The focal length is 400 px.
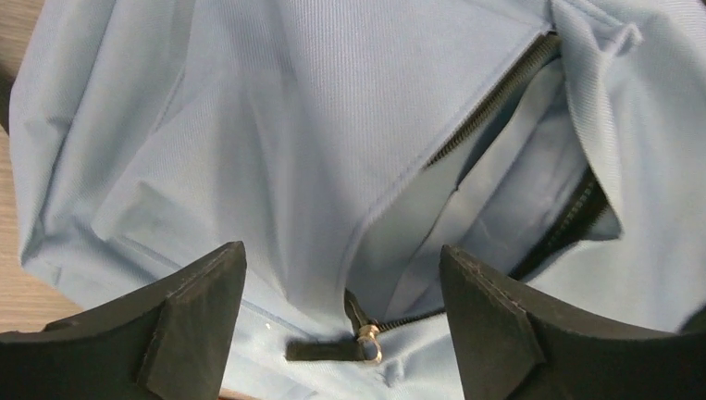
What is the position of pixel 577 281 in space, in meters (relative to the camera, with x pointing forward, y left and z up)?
(0.238, -0.134, -0.049)

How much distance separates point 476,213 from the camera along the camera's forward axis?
0.740 feet

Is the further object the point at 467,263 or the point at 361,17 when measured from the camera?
the point at 361,17

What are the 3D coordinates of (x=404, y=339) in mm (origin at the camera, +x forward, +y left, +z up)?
(197, -25, -68)

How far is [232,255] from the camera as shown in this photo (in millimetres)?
133

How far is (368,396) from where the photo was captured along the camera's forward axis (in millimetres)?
230

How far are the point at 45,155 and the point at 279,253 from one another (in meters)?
0.130

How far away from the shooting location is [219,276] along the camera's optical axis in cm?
11.9

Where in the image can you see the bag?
[307, 117]

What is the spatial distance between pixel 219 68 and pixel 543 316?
168mm

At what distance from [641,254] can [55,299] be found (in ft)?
1.234

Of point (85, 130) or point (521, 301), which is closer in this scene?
point (521, 301)

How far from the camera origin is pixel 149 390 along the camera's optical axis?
77 mm

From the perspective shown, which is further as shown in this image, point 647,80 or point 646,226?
point 646,226

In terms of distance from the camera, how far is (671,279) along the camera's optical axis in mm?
242

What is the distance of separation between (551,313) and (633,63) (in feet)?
0.594

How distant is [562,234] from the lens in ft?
0.655

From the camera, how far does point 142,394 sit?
7.5 cm
